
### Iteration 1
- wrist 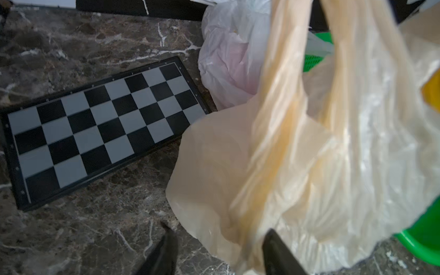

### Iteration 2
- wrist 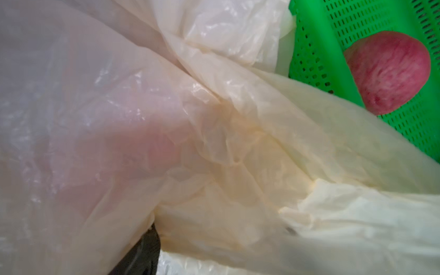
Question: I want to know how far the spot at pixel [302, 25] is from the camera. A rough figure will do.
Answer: ~5 in

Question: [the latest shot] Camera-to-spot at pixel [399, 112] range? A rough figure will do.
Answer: ~10 in

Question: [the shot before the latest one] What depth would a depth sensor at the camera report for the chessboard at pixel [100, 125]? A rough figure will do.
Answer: ~10 in

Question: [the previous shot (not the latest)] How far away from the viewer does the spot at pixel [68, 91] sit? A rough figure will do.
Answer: ~11 in

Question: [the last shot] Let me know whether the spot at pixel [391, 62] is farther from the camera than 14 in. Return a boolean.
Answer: false

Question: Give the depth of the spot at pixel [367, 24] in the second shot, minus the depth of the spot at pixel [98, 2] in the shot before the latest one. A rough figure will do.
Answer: -6 in

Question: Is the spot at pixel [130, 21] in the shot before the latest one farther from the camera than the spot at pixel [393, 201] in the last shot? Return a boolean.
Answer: true

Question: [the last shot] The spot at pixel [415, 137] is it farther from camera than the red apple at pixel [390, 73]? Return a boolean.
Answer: true

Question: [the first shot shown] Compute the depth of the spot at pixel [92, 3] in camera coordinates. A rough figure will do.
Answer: ~16 in

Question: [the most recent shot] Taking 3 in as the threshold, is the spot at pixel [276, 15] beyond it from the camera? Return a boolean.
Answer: true

